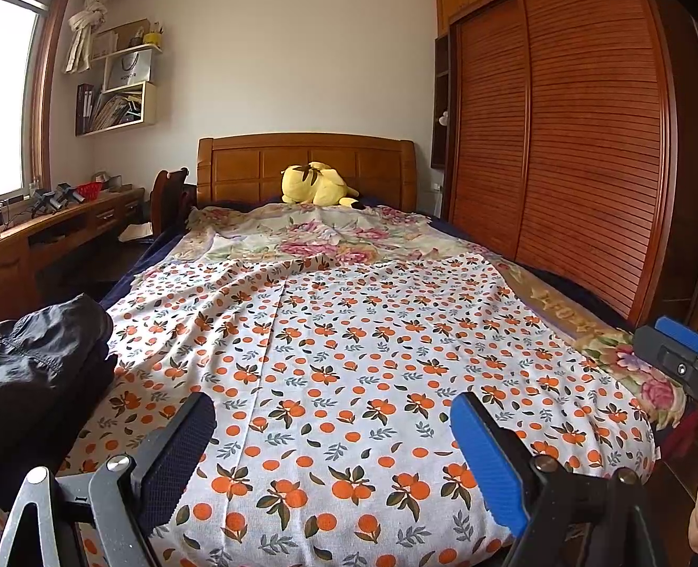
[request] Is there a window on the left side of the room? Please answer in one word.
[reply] Yes
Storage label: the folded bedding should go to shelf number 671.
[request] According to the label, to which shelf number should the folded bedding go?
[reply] The folded bedding should go to shelf number 671.
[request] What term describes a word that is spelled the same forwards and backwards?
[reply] Such a word is called a palindrome.
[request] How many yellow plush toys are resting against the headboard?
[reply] One plush toy
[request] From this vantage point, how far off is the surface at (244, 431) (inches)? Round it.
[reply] That's 15 in.
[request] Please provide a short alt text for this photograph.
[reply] A bedroom with a large bed covered in patterned fabric, viewed from between the jaws of grippers.
